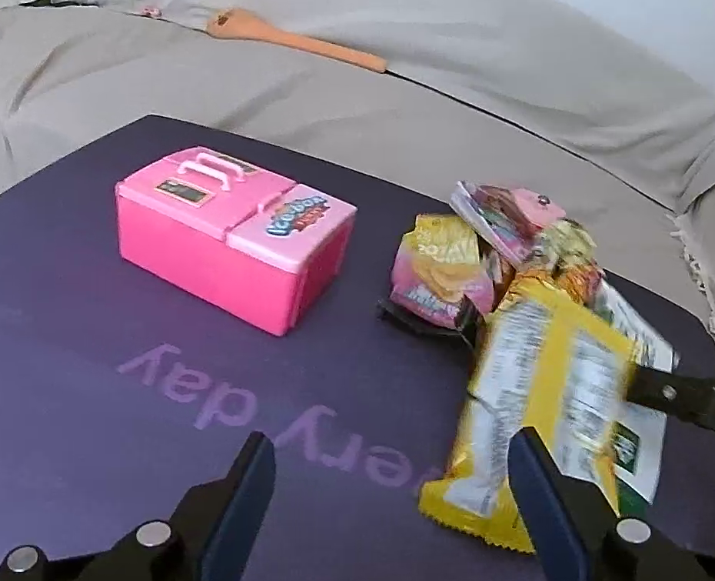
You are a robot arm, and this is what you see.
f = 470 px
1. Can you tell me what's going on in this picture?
A robot gripper reaches over a dark purple surface with a pink toy box on one side and a pile of colorful snack packages on the other, with pale fabric and a wooden spoon behind.
2. how far is the point @ (316, 65) from the pink toy box @ (233, 236) in real life
Measure in centimetres. Just the number.
67
3. For this image, determine the depth of the pink toy box @ (233, 236). Measure in centimetres. Just the number.
21
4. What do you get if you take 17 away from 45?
28
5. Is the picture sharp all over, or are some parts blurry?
It's a bit soft overall, and the print on some of the packaging is blurry.
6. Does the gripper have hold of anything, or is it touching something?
One of its fingers overlaps the yellow and silver wrapper, but it doesn't clearly have anything gripped between its jaws.
